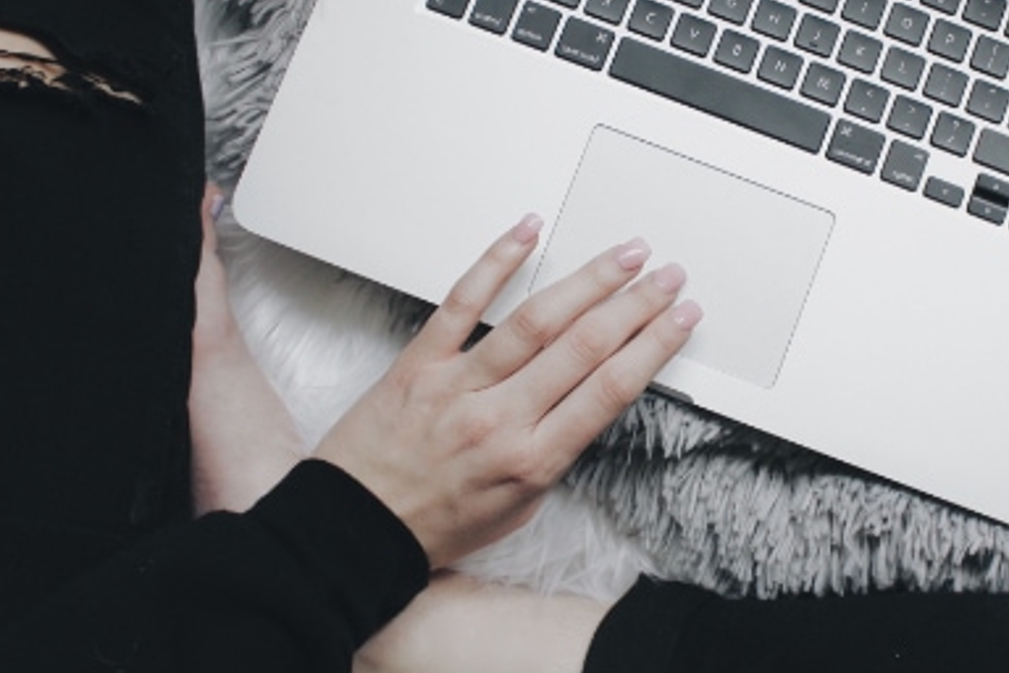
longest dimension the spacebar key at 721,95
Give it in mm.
91 mm
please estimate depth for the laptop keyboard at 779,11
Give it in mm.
726 mm
